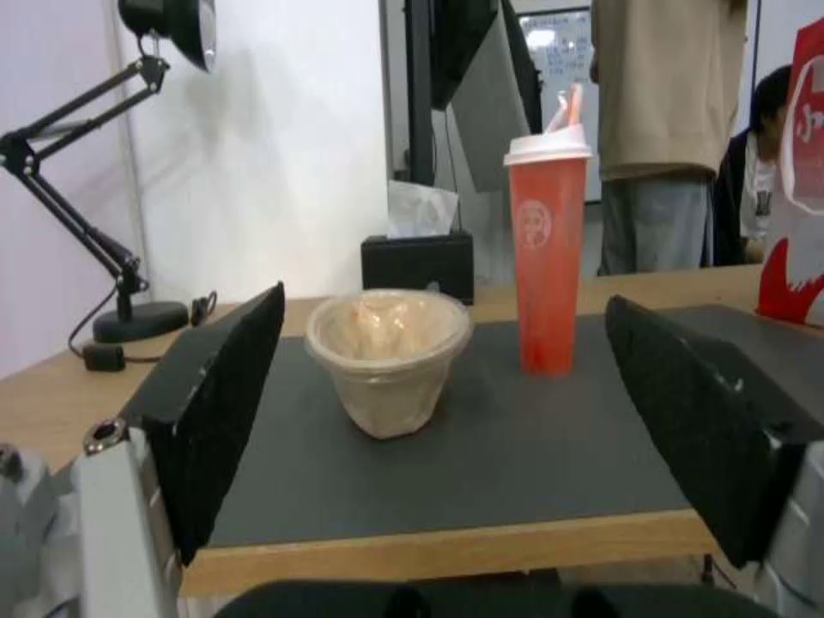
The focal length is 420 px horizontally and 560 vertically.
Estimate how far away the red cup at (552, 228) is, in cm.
42.0
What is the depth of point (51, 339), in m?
0.88
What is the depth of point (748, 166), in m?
1.95
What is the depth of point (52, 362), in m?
0.60
